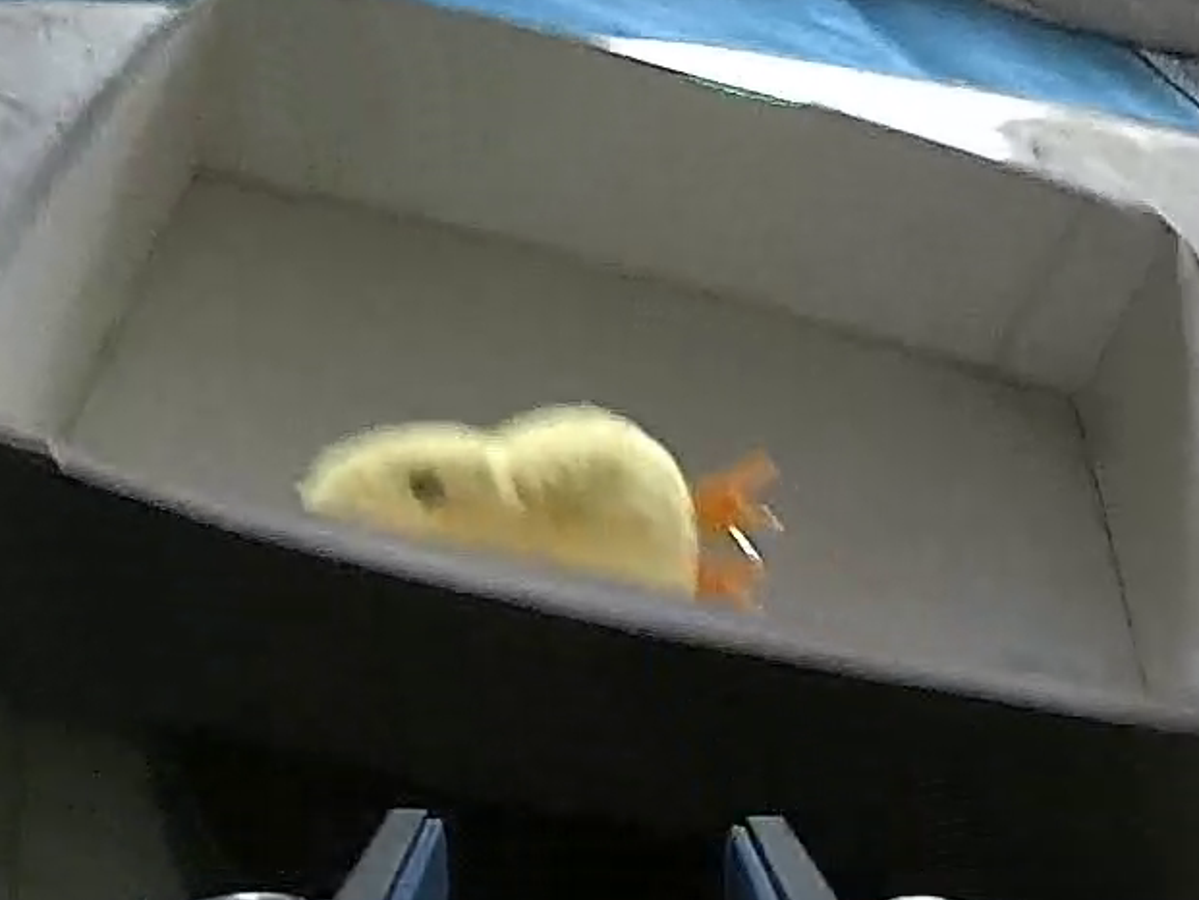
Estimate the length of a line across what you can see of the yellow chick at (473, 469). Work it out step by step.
Actual size ≈ 6.8 cm
Edge pixels: (341, 442), (698, 515)
Size in the image = √((698 − 341)² + (515 − 442)²) = 364 px
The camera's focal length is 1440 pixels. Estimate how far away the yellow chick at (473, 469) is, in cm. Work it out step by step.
Distance = focal length × actual size / size in the image = 1440 × 6.8 / 364 = 26.9 cm
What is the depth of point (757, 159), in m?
0.383
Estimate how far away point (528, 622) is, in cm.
23.0
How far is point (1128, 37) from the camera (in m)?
1.882
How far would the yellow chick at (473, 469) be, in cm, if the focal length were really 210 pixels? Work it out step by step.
Distance = focal length × actual size / size in the image = 210 × 6.8 / 364 = 3.9 cm
